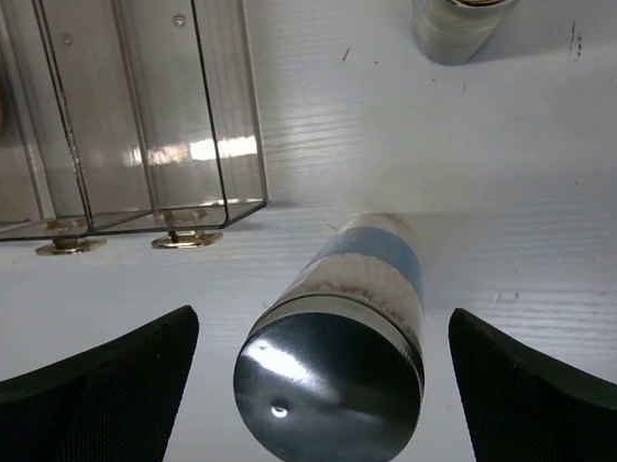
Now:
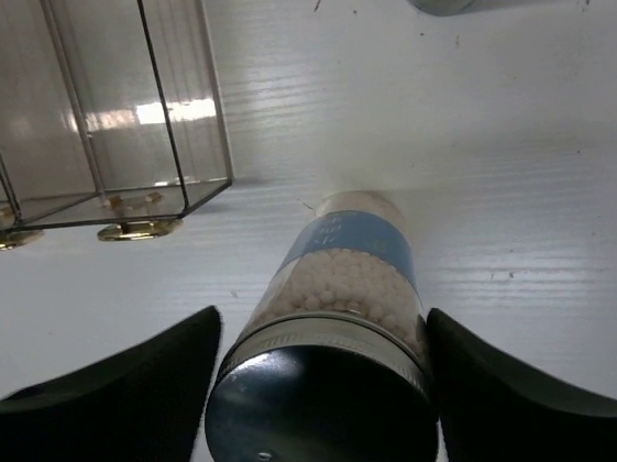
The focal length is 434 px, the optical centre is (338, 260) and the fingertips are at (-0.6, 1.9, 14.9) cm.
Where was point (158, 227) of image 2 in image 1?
[202, 238]
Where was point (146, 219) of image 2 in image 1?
[193, 229]
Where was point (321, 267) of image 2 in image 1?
[334, 265]
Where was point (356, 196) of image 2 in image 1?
[374, 217]
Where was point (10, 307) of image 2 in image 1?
[71, 307]
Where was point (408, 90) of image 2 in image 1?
[421, 127]
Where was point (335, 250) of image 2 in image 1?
[348, 254]
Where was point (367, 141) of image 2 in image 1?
[385, 170]
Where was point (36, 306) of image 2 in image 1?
[93, 307]
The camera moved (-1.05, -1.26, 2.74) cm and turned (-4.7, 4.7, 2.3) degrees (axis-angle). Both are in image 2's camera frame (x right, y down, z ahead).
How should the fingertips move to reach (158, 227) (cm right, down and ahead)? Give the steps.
In image 1: (202, 238)
Lens distortion: small
With the camera's turn undone = (202, 238) rotated by (4.7, -4.7, -2.3) degrees = (159, 207)
Disparity in y = 207 - 227 = -20 px
Pixels from centre = 207 - 260 = -53 px
Depth = (focal length * move down - pixels from centre * move ahead) / disparity = (434 * (-1.26) - (-53) * 2.74) / (-20) = (-546.84 - (-145.22)) / (-20) = -401.62 / (-20) = 20.1 cm
Right of the camera = (x - centre x) * depth / focal length = (158 - 338) * 20.1 / 434 = -8.3 cm
Down from the camera = (y - centre y) * depth / focal length = (227 - 260) * 20.1 / 434 = -1.5 cm
From the fingertips = (right, down, depth) - fingertips = (-8.3, -1.5, 20.1) - (-0.6, 1.9, 14.9) = (-7.7, -3.4, 5.2) cm
Would the fingertips close on that exact spot? no
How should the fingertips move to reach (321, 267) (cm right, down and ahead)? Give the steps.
In image 1: (334, 265)
Lens distortion: small
With the camera's turn undone = (334, 265) rotated by (4.7, -4.7, -2.3) degrees = (298, 230)
Disparity in y = 230 - 267 = -37 px
Pixels from centre = 230 - 260 = -30 px
Depth = (focal length * move down - pixels from centre * move ahead) / disparity = (434 * (-1.26) - (-30) * 2.74) / (-37) = (-546.84 - (-82.2)) / (-37) = -464.64 / (-37) = 12.6 cm
Right of the camera = (x - centre x) * depth / focal length = (321 - 338) * 12.6 / 434 = -0.5 cm
Down from the camera = (y - centre y) * depth / focal length = (267 - 260) * 12.6 / 434 = 0.2 cm
From the fingertips = (right, down, depth) - fingertips = (-0.5, 0.2, 12.6) - (-0.6, 1.9, 14.9) = (0.1, -1.7, -2.3) cm
Would the fingertips close on that exact spot? no
